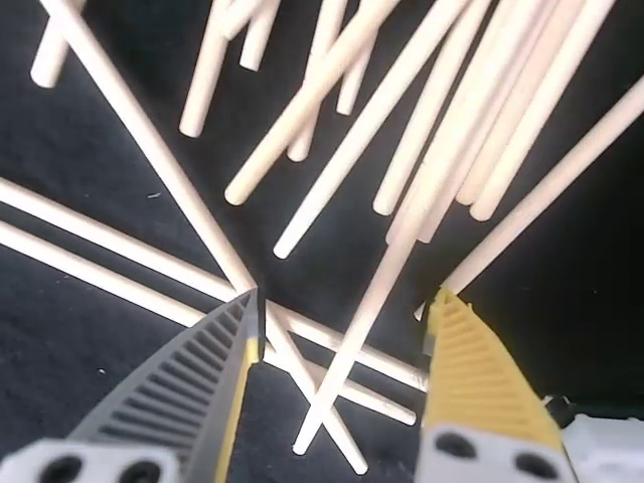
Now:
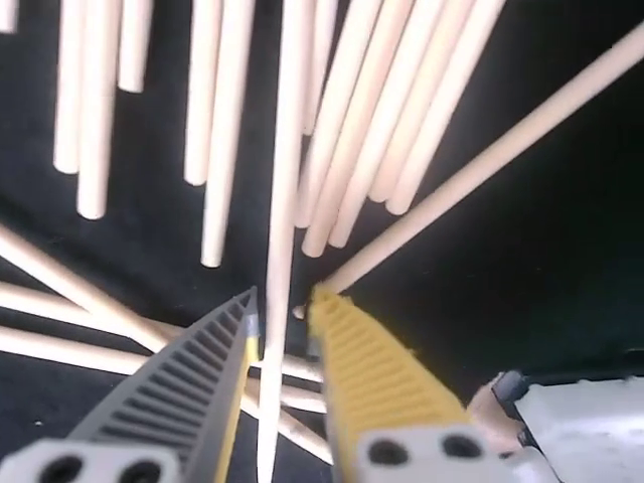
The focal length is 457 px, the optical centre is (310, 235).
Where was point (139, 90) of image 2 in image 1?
[255, 69]
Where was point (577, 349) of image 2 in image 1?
[629, 382]
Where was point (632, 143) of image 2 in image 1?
out of view
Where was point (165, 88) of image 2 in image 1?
[273, 72]
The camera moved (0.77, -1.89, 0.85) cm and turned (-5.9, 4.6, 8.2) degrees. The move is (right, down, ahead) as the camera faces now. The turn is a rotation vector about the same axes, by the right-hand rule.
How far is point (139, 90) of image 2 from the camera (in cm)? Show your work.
Same point in image 1: (255, 69)
Lens distortion: small
Without the rotation = (255, 69) rotated by (5.9, -4.6, -8.2) degrees = (186, 24)
Shift in y = 24 - 90 = -66 px
Pixels from centre = 24 - 235 = -211 px
Depth = (focal length · move down - pixels from centre · move ahead) / shift = (457 · (-1.89) - (-211) · 0.85) / (-66) = (-863.73 - (-179.35)) / (-66) = -684.38 / (-66) = 10.4 cm
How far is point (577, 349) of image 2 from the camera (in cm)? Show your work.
Same point in image 1: (629, 382)
Lens distortion: small
Without the rotation = (629, 382) rotated by (5.9, -4.6, -8.2) degrees = (584, 285)
Shift in y = 285 - 349 = -64 px
Pixels from centre = 285 - 235 = 50 px
Depth = (focal length · move down - pixels from centre · move ahead) / shift = (457 · (-1.89) - 50 · 0.85) / (-64) = (-863.73 - 42.5) / (-64) = -906.23 / (-64) = 14.2 cm
